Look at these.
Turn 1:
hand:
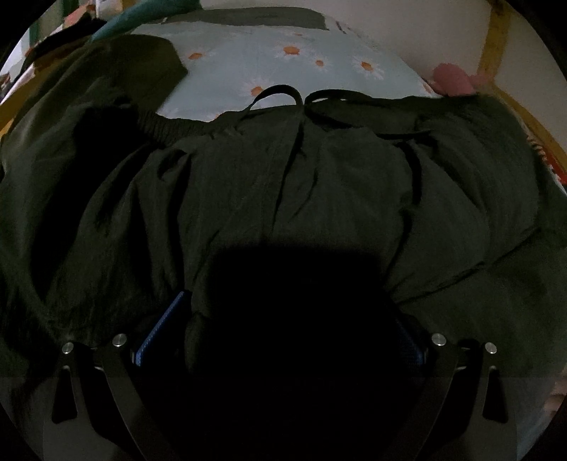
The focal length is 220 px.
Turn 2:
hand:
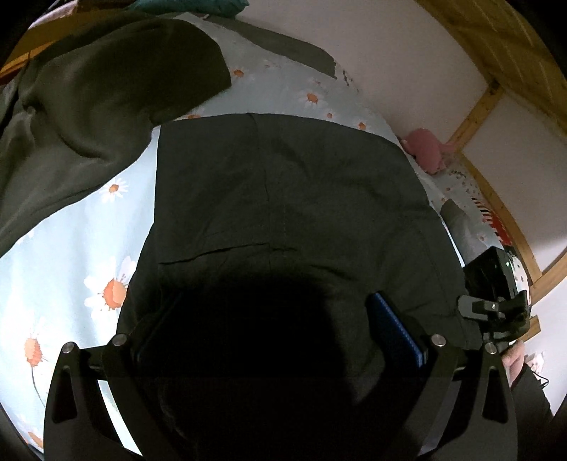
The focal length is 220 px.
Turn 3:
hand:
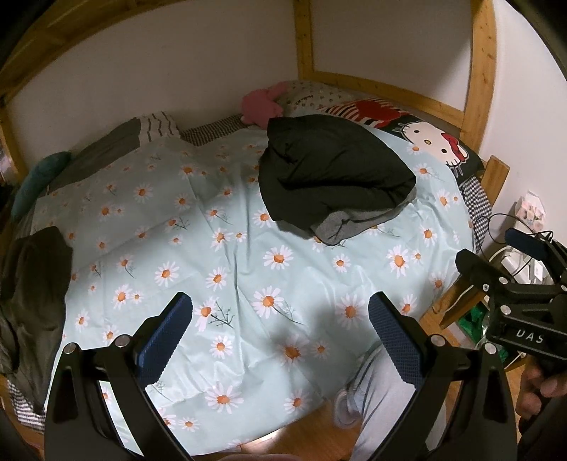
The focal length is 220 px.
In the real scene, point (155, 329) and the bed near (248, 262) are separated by 33.5 cm, point to point.
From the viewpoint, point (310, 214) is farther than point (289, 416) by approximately 13.1 cm.
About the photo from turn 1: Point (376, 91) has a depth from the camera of 30.1 cm.
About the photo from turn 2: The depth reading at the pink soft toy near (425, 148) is 81.9 cm.
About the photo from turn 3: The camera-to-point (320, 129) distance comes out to 37.3 cm.
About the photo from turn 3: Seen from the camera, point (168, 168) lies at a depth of 58.6 cm.
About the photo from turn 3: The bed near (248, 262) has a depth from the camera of 40.8 cm.
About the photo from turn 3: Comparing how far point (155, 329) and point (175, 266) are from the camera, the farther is point (175, 266).
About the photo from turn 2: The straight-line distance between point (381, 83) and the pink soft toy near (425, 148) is 50.0 cm.
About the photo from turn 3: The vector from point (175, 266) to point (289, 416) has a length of 36.6 cm.
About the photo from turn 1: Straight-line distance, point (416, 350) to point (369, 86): 41.4 cm.
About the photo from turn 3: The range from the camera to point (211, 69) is 95.8 cm.
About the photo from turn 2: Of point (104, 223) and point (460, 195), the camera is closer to point (104, 223).
